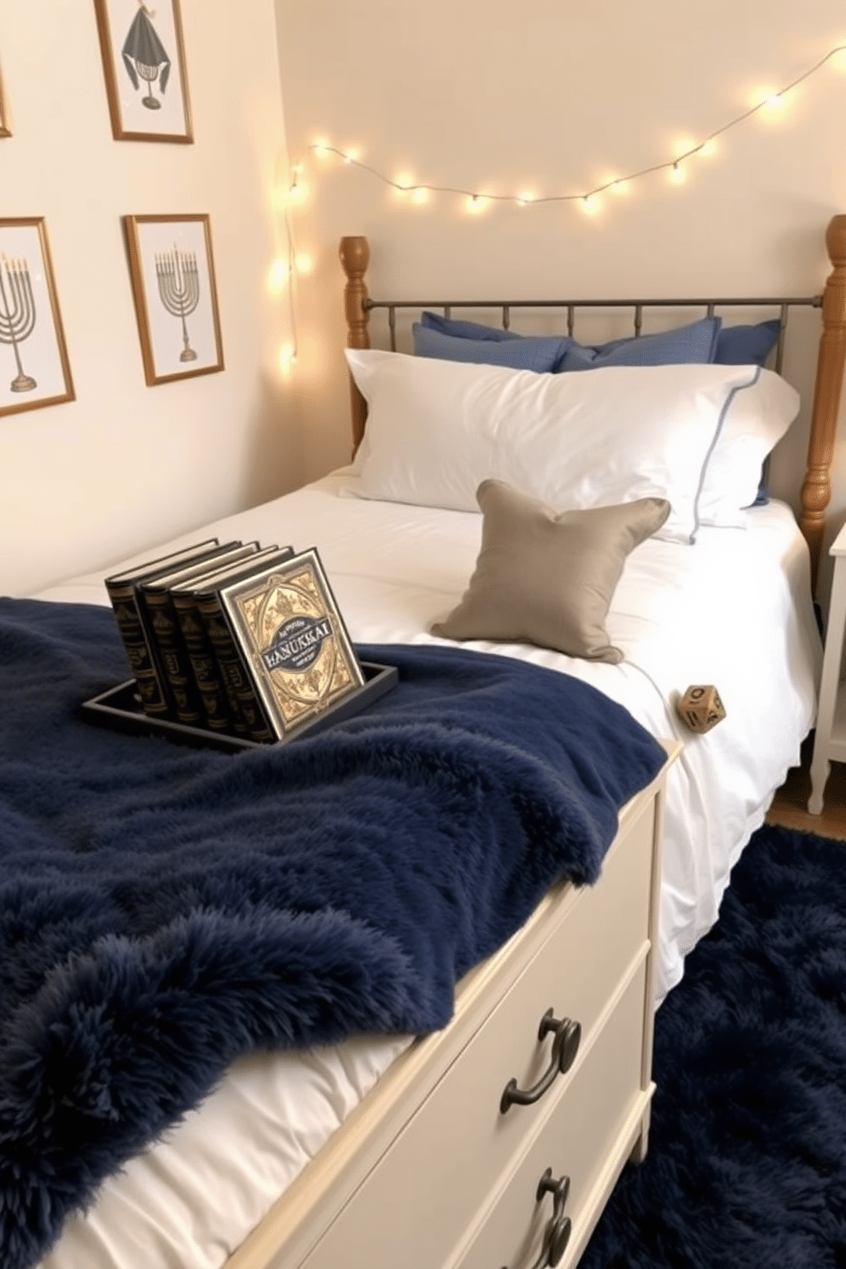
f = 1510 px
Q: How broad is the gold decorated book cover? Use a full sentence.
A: The true width of the gold decorated book cover is 0.14 metres.
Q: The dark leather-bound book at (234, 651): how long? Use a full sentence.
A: The overall length of the dark leather-bound book at (234, 651) works out to 0.22 metres.
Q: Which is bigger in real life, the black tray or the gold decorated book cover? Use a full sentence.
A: Between the black tray and the gold decorated book cover, the one that would be longer end to end is the black tray.
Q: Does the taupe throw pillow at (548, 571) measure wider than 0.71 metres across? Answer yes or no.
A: No
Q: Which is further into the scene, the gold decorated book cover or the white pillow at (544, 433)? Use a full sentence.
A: When the gold decorated book cover and the white pillow at (544, 433) are compared by camera distance, the farther is the white pillow.
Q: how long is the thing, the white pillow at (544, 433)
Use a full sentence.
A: The actual length of the white pillow at (544, 433) is close to 0.81 metres.
